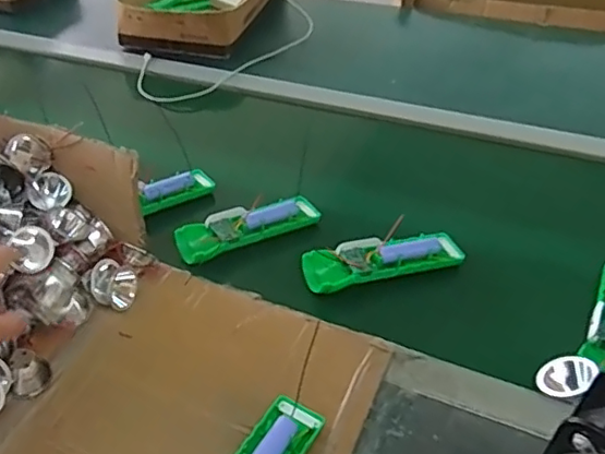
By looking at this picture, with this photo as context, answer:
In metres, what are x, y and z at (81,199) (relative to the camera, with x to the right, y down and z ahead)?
(-0.228, -0.028, 0.615)

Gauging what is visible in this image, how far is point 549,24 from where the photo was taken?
105.3cm

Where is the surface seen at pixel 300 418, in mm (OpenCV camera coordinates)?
(-5, 150, 494)

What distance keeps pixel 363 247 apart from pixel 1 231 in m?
0.352

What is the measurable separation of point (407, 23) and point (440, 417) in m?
0.759

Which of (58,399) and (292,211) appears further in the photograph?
(292,211)

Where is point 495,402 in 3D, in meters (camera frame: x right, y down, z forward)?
(0.151, 0.142, 0.539)

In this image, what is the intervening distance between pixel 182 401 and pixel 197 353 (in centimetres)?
5.0

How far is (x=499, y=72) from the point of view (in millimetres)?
983

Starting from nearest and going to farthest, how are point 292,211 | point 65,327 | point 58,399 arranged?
point 58,399 < point 65,327 < point 292,211

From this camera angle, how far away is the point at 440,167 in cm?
107.9

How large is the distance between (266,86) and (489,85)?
1.039 ft

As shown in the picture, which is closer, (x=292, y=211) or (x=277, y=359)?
(x=277, y=359)

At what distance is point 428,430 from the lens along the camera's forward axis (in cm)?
52.3

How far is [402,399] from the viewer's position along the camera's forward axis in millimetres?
542

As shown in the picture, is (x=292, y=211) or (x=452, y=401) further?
(x=292, y=211)

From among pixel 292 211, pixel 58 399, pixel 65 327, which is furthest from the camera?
pixel 292 211

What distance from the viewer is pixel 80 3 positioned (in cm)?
120.3

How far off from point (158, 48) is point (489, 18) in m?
0.537

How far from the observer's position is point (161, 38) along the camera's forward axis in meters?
0.967

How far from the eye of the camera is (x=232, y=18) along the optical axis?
0.965 m

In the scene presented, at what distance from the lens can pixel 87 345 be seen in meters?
0.553

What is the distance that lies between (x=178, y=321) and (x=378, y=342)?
0.601 feet
